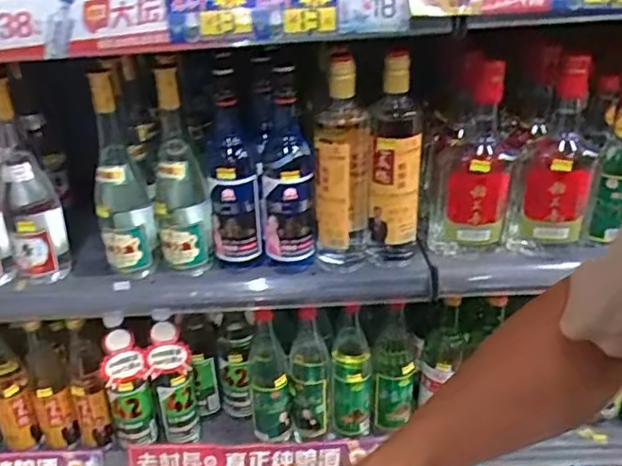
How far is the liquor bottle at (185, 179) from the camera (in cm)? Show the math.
Endpoints: (165, 56), (193, 276)
Physical size ≈ 28.1 cm
Size in the image = sqrt((193 - 165)^2 + (276 - 56)^2) = 222 px
Focal length ≈ 590 px
Depth = focal length * physical size / size in the image = 590 * 28.1 / 222 = 74.7 cm
